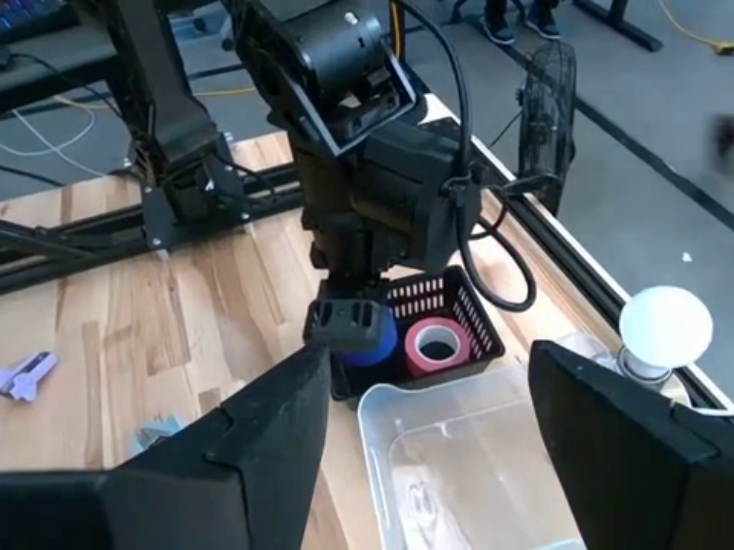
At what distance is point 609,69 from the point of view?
8.177 ft

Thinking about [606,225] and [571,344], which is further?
[606,225]

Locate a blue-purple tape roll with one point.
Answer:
[384, 346]

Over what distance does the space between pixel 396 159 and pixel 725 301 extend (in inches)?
65.11

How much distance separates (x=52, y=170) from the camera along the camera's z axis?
2161 millimetres

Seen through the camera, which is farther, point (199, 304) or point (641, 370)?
point (199, 304)

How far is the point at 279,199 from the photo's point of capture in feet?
2.137

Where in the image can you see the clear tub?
[457, 460]

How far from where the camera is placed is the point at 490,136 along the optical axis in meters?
2.131

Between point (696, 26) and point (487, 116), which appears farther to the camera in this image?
point (696, 26)

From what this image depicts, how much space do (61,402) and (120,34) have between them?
346 mm

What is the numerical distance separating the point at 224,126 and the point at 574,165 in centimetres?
153.6

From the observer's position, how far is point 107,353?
1.720 feet

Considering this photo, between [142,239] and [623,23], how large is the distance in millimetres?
3069

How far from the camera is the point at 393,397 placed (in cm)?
41.1

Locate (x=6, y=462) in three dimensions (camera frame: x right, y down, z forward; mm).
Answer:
(-319, 166, 454)

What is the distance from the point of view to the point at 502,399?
45.6 centimetres

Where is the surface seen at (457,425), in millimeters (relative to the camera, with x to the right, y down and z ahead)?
(82, 135, 443)

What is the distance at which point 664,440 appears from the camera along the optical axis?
0.062m
